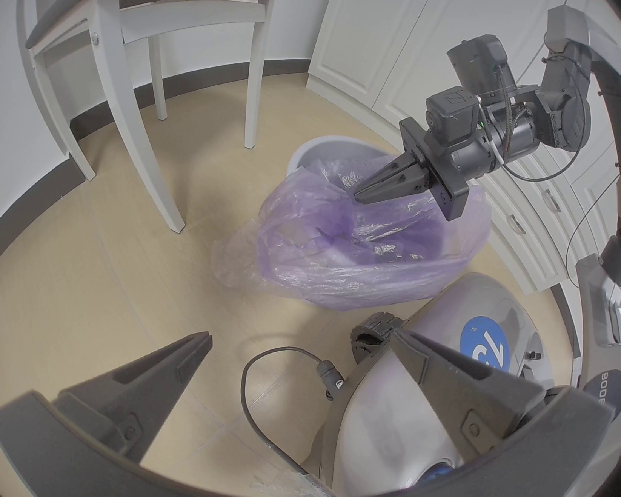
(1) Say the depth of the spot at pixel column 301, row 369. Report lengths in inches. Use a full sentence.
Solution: The estimated depth of the spot at pixel column 301, row 369 from the camera is 13.0 inches.
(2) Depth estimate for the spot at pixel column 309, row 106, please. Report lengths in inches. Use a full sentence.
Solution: The depth of the spot at pixel column 309, row 106 is 29.9 inches.
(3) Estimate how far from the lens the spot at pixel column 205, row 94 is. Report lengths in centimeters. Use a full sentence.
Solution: The spot at pixel column 205, row 94 is at a depth of 61.4 centimeters.
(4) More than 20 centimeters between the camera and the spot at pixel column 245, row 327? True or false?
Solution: True.
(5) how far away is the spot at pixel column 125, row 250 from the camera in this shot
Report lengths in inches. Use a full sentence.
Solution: The depth of the spot at pixel column 125, row 250 is 12.1 inches.
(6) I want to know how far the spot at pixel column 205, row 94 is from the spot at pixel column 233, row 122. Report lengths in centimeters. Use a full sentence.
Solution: The estimated distance from the spot at pixel column 233, row 122 to the spot at pixel column 205, row 94 is 27.9 centimeters.
